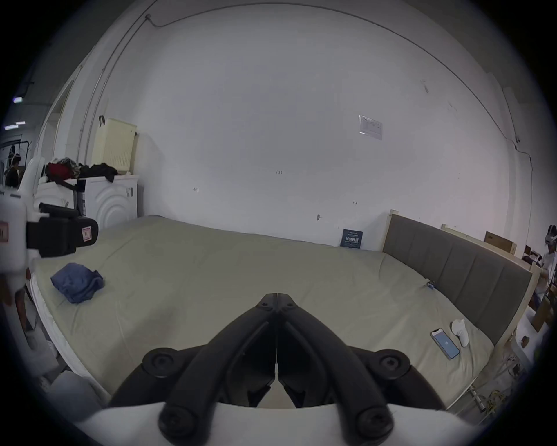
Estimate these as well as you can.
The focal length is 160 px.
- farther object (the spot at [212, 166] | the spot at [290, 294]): the spot at [212, 166]
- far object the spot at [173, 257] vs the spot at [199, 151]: the spot at [199, 151]
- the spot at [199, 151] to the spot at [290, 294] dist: 120.2 cm
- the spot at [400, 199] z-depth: 114.6 cm
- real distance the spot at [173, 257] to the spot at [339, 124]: 135.7 cm
